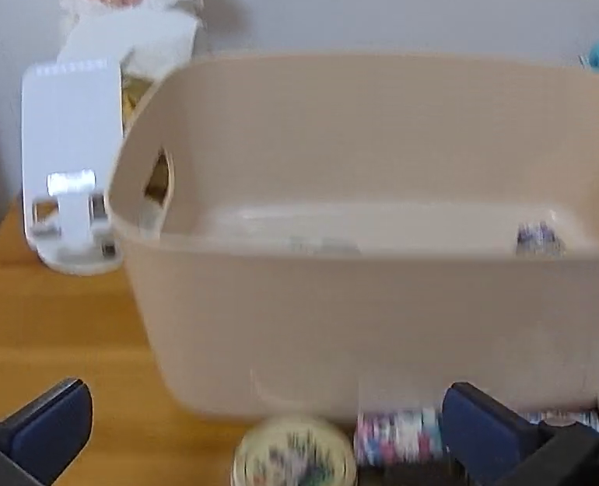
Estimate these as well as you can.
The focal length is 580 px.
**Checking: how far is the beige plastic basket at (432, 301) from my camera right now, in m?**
0.206 m

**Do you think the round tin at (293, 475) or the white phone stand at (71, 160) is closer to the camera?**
The round tin

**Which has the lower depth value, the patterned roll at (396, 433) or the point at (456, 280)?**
The point at (456, 280)

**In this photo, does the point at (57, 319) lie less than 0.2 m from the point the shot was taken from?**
Nope

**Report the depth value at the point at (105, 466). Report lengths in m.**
0.254 m

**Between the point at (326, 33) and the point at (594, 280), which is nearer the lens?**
The point at (594, 280)

